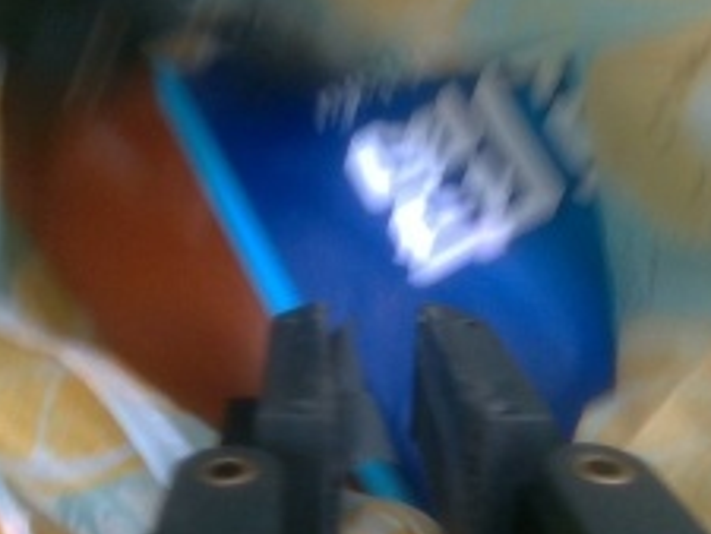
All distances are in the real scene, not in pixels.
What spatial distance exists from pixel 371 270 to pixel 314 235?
15 mm

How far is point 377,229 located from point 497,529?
0.08 meters

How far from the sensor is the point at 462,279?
5.81 inches

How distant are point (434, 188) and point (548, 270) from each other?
0.100 feet

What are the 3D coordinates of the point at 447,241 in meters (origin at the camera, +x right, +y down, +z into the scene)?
(0.019, -0.005, 0.151)

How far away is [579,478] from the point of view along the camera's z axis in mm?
65

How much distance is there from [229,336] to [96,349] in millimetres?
36

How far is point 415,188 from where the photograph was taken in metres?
0.14

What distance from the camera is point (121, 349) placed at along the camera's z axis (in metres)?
0.15

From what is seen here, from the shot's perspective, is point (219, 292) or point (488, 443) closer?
point (488, 443)

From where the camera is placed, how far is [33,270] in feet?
0.52

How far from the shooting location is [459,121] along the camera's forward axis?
158 mm

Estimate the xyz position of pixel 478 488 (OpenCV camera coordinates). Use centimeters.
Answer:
(1.3, 2.3, 7.0)

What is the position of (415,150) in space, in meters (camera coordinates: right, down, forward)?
(0.012, -0.024, 0.148)

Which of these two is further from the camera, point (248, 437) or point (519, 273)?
point (519, 273)

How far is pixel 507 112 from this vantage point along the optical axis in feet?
0.53

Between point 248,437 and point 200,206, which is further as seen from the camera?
point 200,206

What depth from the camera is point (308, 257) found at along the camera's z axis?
13.3 centimetres

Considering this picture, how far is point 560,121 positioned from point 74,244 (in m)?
0.12

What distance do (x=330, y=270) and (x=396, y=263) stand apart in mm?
13

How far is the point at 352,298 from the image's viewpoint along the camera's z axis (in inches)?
4.88
